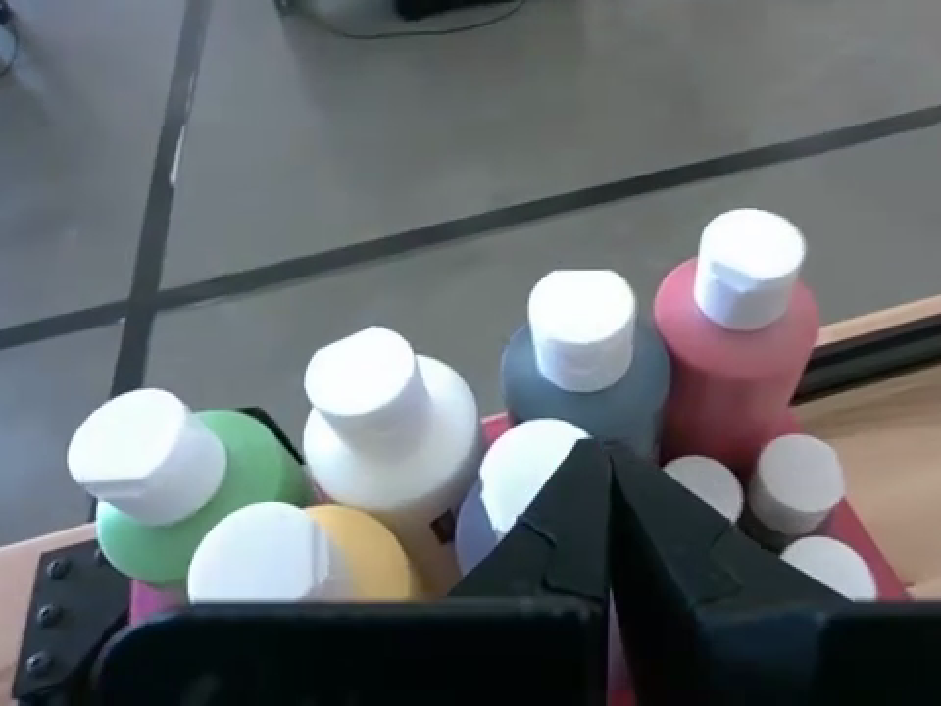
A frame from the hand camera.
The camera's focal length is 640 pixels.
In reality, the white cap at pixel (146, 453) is 33 millimeters wide.
